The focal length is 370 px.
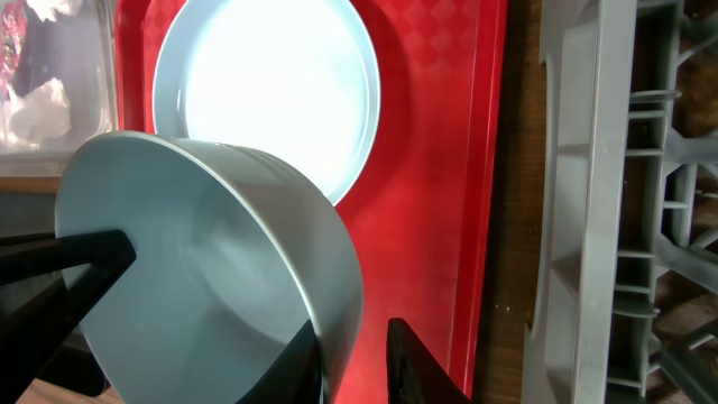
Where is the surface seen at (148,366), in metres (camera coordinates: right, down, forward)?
(-0.081, 0.065, 0.142)

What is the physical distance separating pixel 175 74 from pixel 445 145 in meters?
0.212

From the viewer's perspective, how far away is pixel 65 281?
133mm

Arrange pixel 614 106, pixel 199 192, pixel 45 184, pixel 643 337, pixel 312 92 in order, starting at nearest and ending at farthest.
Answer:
pixel 614 106 < pixel 199 192 < pixel 643 337 < pixel 312 92 < pixel 45 184

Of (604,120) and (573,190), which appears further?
(573,190)

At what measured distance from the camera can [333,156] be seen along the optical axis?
0.825 feet

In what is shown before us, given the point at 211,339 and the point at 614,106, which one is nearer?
the point at 614,106

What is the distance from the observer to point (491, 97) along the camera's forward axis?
0.206 m

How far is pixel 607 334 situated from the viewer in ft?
0.392

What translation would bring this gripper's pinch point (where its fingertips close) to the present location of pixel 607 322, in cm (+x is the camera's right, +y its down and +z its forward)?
(8.4, 0.5, 2.4)

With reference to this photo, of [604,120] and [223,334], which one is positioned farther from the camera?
[223,334]

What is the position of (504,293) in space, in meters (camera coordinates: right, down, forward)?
(0.091, 0.057, 0.223)

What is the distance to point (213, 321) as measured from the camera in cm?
16.1

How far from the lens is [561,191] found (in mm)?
166

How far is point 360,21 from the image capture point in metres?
0.221

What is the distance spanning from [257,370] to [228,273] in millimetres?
43

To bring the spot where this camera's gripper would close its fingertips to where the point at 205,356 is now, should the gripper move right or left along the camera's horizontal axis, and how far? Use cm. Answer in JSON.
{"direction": "left", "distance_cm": 6.3}

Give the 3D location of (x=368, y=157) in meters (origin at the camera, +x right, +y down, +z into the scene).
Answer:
(0.009, -0.029, 0.245)

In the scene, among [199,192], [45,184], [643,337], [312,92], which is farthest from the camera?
[45,184]

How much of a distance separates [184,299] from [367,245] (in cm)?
12.5

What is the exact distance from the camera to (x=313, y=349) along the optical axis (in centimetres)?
7.5

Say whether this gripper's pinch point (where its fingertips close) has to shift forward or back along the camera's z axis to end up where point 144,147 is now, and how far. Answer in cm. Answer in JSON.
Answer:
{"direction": "forward", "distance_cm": 2.0}

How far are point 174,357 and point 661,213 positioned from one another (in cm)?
23.8

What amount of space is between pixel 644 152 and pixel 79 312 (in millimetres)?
256

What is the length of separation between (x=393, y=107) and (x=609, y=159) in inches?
5.57

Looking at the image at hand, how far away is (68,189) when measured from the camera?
0.119 meters

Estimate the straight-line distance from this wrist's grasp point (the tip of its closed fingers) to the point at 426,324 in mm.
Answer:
163
